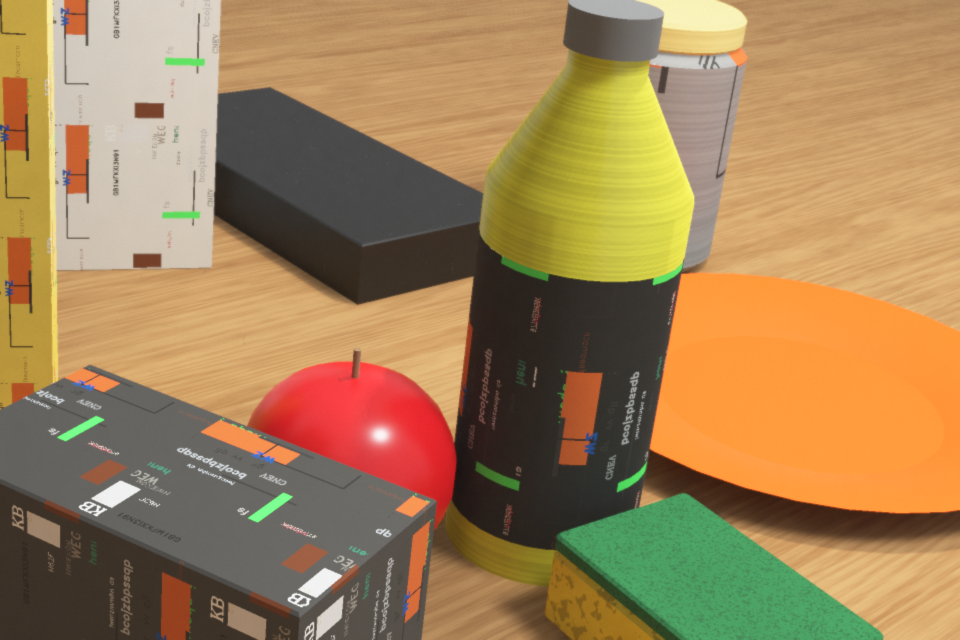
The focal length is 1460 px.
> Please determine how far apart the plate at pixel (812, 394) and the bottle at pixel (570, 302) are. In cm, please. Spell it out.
Twenty-three centimetres
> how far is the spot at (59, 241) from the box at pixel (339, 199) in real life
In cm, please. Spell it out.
Fourteen centimetres
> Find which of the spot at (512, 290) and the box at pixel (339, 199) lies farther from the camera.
The box at pixel (339, 199)
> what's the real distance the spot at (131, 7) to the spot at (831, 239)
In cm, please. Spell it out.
Forty-two centimetres
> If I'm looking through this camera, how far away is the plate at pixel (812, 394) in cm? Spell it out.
Sixty-five centimetres
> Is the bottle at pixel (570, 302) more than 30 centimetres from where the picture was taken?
Yep
